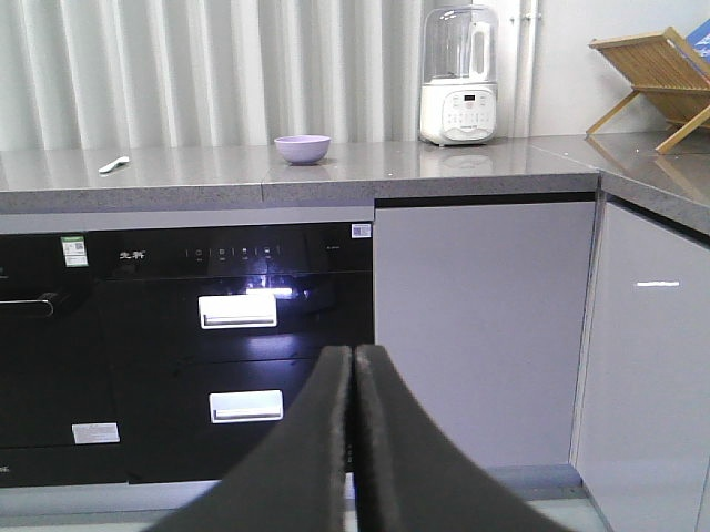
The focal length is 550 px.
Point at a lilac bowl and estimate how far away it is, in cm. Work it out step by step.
Location: (302, 147)
Opposite edges: (277, 150), (327, 150)
Size in the image = 327 - 277 = 50 px
Real size ~ 11.8 cm
Distance from the camera = focal length * real size / size in the image = 550 * 11.8 / 50 = 129.8 cm
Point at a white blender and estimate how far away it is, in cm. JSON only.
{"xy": [457, 78], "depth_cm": 154.2}
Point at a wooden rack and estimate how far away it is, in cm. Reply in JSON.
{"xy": [653, 82], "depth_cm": 150.0}
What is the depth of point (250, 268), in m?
1.179
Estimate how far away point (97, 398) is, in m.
1.260
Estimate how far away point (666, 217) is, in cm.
96.8
